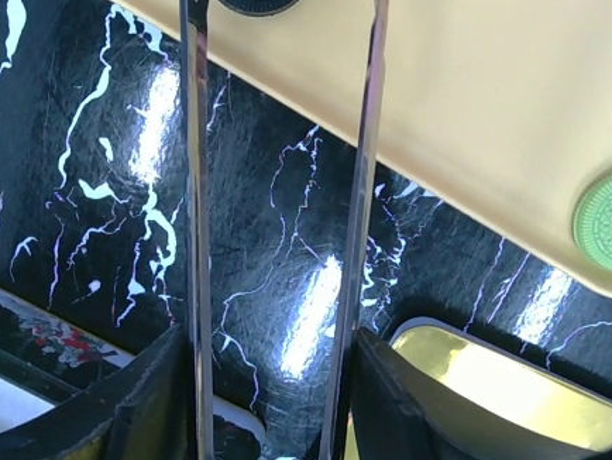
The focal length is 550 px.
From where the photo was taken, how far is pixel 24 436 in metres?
0.073

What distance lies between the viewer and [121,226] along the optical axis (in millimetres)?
256

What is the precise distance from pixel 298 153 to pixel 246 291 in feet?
0.229

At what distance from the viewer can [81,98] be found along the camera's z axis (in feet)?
0.789

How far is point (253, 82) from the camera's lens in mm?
221

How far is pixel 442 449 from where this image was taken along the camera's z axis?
7.0 centimetres

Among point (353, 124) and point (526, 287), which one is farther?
point (526, 287)

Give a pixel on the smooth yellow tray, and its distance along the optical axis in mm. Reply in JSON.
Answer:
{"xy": [495, 91], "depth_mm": 228}

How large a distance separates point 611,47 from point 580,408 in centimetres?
16.3

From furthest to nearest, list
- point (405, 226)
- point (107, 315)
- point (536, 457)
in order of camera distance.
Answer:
point (107, 315), point (405, 226), point (536, 457)

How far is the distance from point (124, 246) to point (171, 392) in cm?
15.8

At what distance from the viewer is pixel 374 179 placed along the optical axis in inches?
9.61

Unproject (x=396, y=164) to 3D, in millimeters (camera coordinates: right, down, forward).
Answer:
(37, -27, 232)

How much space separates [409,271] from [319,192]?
0.180ft

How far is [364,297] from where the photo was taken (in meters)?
0.258

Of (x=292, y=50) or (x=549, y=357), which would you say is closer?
(x=292, y=50)

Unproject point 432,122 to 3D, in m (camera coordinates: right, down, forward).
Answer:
(0.052, -0.044, 0.233)

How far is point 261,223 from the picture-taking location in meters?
0.252
